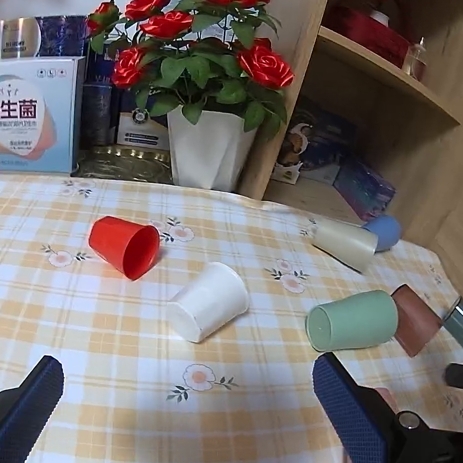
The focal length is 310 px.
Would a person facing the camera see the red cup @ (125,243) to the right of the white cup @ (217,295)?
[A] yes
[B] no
A
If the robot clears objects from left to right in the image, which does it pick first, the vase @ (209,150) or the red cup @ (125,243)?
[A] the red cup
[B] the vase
A
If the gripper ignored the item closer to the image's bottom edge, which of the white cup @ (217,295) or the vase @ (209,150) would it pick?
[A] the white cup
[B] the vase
B
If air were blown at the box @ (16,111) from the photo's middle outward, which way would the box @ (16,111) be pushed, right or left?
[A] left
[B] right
A
